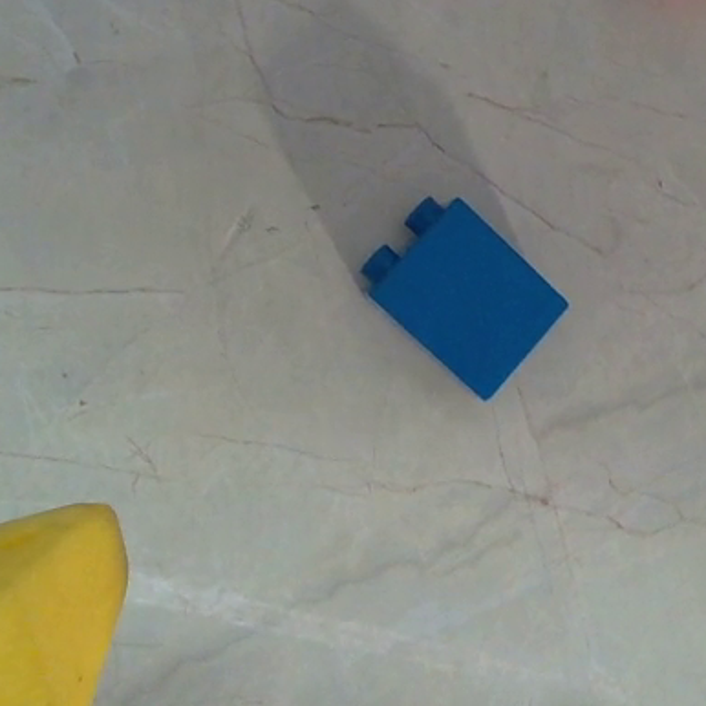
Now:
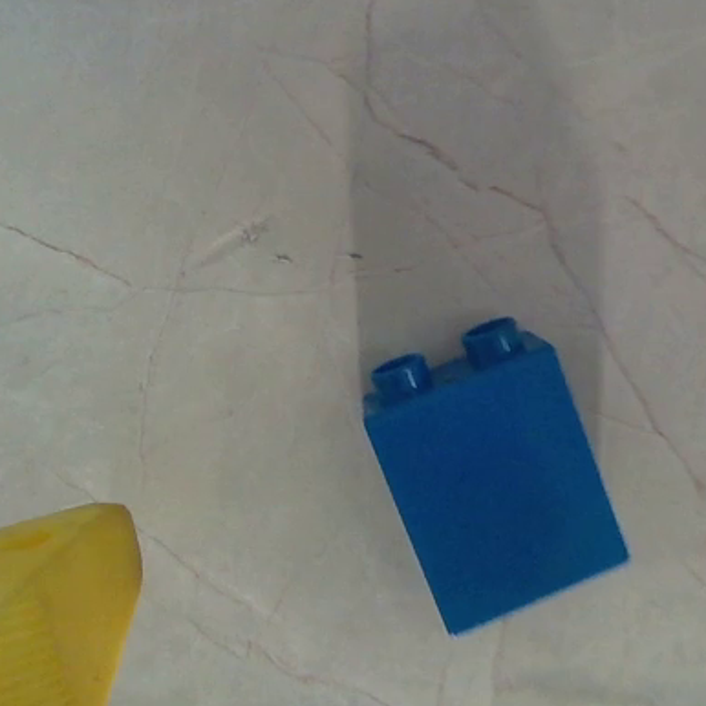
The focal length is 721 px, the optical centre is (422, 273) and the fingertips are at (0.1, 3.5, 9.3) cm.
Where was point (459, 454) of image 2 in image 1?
[436, 287]
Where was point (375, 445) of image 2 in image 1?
[385, 307]
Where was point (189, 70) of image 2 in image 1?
[156, 141]
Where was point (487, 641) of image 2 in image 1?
[516, 408]
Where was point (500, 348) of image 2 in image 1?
[430, 215]
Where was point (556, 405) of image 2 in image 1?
[482, 233]
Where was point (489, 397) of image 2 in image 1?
[438, 245]
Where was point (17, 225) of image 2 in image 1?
[95, 288]
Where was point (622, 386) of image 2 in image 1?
[520, 211]
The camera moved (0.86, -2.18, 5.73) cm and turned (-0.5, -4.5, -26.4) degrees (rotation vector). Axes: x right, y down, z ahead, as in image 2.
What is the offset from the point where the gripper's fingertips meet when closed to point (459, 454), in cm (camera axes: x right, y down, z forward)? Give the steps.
Match in image 1: (436, 287)
Lens distortion: small
Corrected for the turn = (436, 287) rotated by (0.5, 4.5, 26.4) degrees = (485, 299)
Disparity in y = 299 - 454 = -155 px
Pixels from centre = 299 - 273 = 26 px
Depth = (focal length × move down - pixels from centre × move ahead) / disparity = (721 × (-2.18) - 26 × 5.73) / (-155) = (-1571.78 - 148.98) / (-155) = -1720.76 / (-155) = 11.1 cm
Right of the camera = (x - centre x) × depth / focal length = (459 - 422) × 11.1 / 721 = 0.6 cm
Down from the camera = (y - centre y) × depth / focal length = (454 - 273) × 11.1 / 721 = 2.8 cm
From the fingertips = (right, down, depth) - fingertips = (0.6, 2.8, 11.1) - (0.1, 3.5, 9.3) = (0.5, -0.7, 1.8) cm
Is that point where the fingertips would close? no
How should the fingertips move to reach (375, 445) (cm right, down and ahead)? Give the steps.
Match in image 1: (385, 307)
Lens distortion: small
Corrected for the turn = (385, 307) rotated by (0.5, 4.5, 26.4) degrees = (430, 294)
Disparity in y = 294 - 445 = -151 px
Pixels from centre = 294 - 273 = 21 px
Depth = (focal length × move down - pixels from centre × move ahead) / disparity = (721 × (-2.18) - 21 × 5.73) / (-151) = (-1571.78 - 120.33) / (-151) = -1692.11 / (-151) = 11.2 cm
Right of the camera = (x - centre x) × depth / focal length = (375 - 422) × 11.2 / 721 = -0.7 cm
Down from the camera = (y - centre y) × depth / focal length = (445 - 273) × 11.2 / 721 = 2.7 cm
From the fingertips = (right, down, depth) - fingertips = (-0.7, 2.7, 11.2) - (0.1, 3.5, 9.3) = (-0.8, -0.8, 1.9) cm
Is that point where the fingertips would close? no
